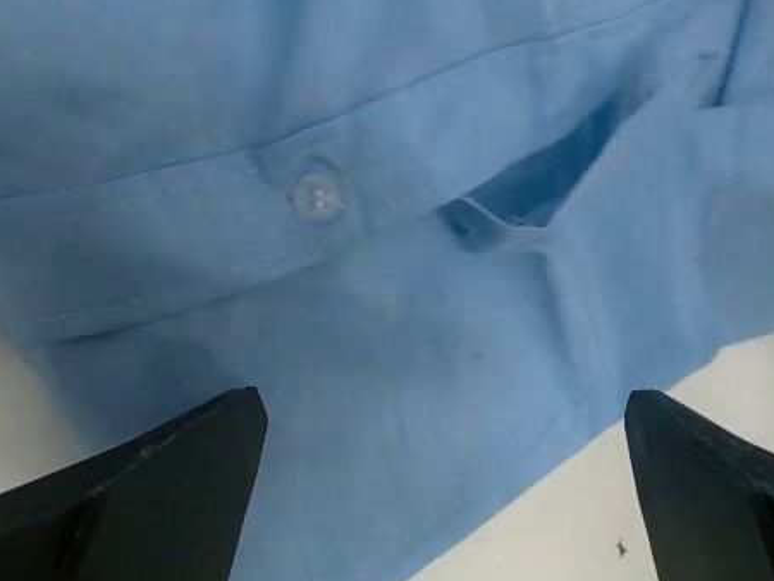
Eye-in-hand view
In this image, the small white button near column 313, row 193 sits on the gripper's left.
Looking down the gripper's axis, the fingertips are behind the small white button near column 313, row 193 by 0.03 m.
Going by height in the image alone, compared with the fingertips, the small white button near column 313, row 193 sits higher.
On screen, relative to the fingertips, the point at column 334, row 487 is lower.
